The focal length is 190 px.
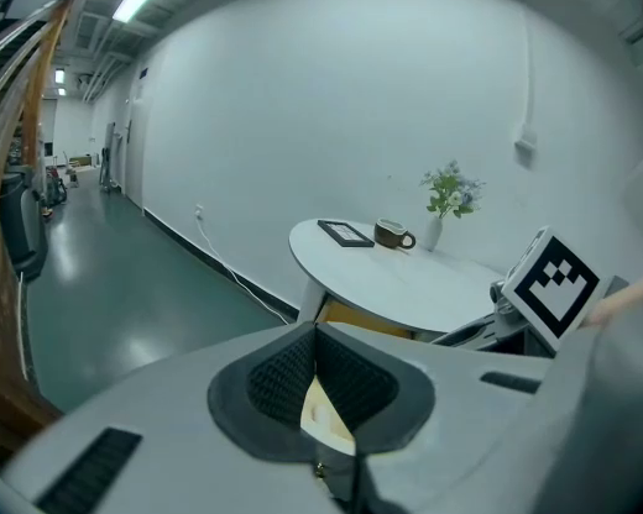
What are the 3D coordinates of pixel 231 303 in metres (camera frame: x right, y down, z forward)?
(-0.576, 0.312, 1.136)

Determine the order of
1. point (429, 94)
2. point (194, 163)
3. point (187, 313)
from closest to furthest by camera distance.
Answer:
point (429, 94)
point (187, 313)
point (194, 163)

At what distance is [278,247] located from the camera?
104.5 cm

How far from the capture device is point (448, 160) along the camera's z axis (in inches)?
24.23

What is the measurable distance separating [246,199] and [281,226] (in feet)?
0.93

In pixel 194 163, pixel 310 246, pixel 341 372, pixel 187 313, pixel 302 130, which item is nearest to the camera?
pixel 341 372

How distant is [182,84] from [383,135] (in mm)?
1709

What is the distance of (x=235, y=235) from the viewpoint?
1.14m

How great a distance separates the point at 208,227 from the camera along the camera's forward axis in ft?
4.04

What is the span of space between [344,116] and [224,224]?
98.0 cm

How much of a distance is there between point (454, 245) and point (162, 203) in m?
2.27

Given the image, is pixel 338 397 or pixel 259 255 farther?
pixel 259 255

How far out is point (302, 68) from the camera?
65.6 cm

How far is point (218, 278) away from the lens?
1.28 meters

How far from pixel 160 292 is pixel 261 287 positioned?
0.68 meters

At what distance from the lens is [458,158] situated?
23.59 inches

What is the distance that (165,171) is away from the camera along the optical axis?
127.2 cm

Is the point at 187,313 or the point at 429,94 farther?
the point at 187,313

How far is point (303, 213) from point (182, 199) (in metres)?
1.14

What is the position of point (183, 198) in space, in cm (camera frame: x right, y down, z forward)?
(-112.8, -45.8, 125.6)

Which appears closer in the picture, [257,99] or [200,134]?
[257,99]

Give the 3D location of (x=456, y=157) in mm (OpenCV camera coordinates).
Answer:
(554, -385, 600)

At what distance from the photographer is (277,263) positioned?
108.6 cm
